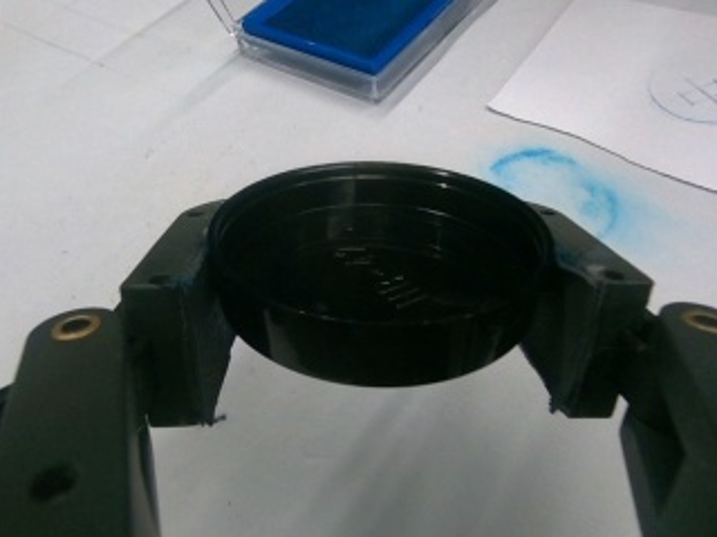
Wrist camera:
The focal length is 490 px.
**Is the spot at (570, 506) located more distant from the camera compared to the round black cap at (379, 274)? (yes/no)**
Yes

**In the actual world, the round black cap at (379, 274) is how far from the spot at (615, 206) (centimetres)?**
It comes to 12.3 cm.

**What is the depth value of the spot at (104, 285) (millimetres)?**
It's roughly 177 mm from the lens.

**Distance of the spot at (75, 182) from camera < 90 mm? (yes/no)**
No

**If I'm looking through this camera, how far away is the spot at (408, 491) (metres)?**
I'd estimate 0.129 m.

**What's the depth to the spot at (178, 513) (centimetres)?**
About 13.1 cm.

